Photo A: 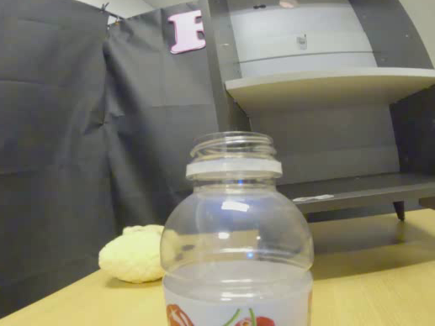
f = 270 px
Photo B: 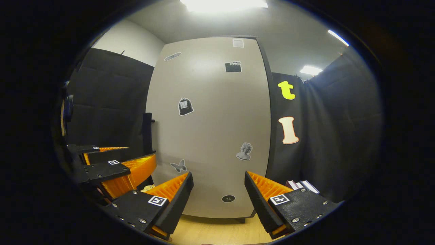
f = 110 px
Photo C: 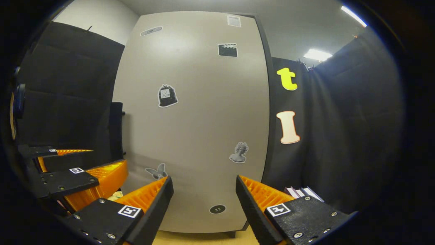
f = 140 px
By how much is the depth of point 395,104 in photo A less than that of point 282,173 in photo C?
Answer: 25.6 centimetres
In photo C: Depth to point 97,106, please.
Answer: 43.5 centimetres
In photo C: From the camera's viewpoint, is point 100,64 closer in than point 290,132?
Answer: yep
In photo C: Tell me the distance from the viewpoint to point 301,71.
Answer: 91.0 centimetres
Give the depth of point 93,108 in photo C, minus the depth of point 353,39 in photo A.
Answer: -16.7 centimetres
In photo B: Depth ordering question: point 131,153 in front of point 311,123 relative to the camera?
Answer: yep
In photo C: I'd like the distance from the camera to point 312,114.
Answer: 76.2 centimetres
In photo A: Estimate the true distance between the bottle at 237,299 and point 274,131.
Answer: 53.7 centimetres
